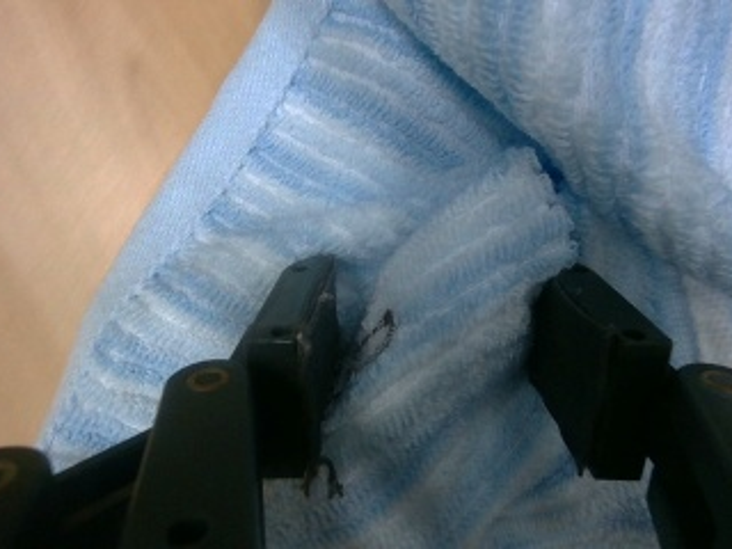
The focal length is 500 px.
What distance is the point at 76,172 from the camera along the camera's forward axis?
122 mm

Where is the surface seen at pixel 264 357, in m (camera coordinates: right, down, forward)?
(-0.015, 0.012, 0.074)

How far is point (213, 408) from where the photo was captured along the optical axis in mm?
64

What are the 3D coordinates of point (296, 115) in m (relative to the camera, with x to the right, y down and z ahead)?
(-0.014, -0.033, 0.103)

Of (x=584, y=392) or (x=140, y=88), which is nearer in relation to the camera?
(x=584, y=392)

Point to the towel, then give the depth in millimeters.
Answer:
(472, 261), 93 millimeters

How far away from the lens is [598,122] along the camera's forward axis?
11.1 cm

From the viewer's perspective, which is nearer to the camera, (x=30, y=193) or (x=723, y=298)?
(x=723, y=298)

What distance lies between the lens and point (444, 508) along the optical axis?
93 millimetres

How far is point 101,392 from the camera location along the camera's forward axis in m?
0.10

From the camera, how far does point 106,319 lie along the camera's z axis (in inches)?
3.95

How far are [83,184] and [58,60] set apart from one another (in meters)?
0.03

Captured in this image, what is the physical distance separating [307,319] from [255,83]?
0.232ft

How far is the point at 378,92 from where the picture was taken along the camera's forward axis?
98 mm

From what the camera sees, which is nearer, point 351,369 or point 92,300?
point 351,369

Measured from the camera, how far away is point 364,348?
0.305 feet

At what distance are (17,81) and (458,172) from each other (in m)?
0.11

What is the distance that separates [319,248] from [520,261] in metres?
0.04
